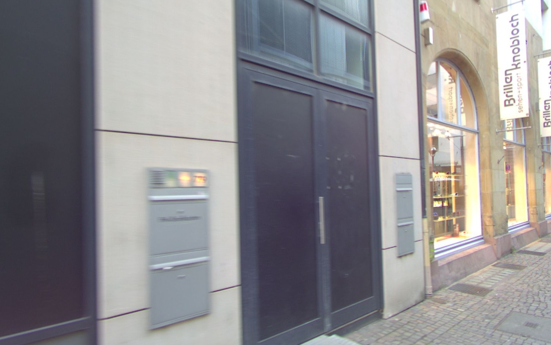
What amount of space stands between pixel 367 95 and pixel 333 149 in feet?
2.89

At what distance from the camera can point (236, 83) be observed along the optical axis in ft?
8.89

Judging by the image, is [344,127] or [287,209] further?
[344,127]

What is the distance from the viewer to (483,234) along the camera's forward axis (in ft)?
24.1

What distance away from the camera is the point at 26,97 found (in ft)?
5.99

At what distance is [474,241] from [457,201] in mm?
921

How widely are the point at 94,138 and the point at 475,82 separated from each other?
7352 millimetres

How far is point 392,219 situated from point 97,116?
10.8 feet

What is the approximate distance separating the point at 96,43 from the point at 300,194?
1.86 meters

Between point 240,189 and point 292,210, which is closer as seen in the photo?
point 240,189

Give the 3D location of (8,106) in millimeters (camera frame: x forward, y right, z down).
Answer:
(1775, -1303, -311)

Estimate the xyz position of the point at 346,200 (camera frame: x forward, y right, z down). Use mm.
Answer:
(3668, 713, 269)

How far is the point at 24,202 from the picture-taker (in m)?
1.79

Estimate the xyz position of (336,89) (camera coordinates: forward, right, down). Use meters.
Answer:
(3.62, 0.61, -0.78)

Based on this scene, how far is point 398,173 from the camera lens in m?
4.27

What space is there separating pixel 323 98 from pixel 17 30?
240 centimetres

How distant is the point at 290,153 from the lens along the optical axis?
10.4ft

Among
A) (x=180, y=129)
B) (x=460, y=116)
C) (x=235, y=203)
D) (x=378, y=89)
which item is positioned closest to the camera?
(x=180, y=129)

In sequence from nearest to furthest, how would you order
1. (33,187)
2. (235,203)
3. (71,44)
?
(33,187) < (71,44) < (235,203)

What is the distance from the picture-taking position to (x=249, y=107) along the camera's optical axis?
2.82m

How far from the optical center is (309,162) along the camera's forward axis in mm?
3279

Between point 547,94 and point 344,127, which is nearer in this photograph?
point 344,127

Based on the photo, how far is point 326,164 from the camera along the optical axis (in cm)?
347
